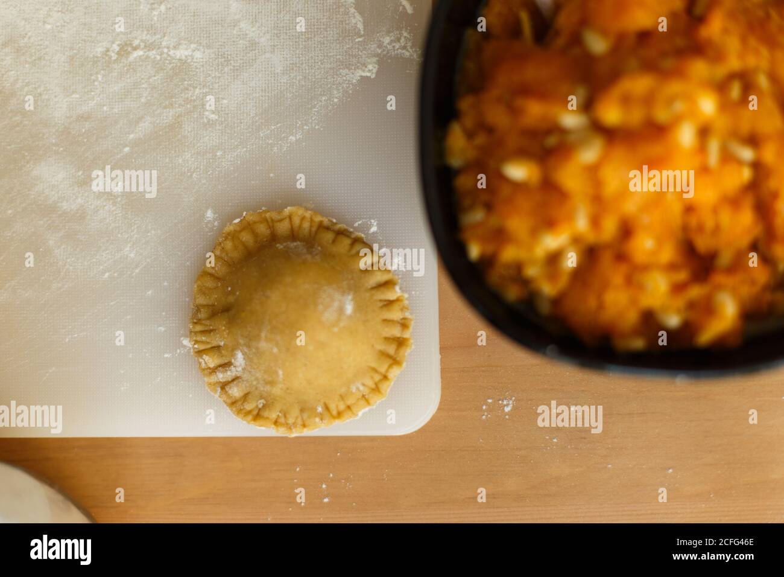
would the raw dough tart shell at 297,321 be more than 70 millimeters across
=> Yes
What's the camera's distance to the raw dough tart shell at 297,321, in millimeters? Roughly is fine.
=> 326 millimeters
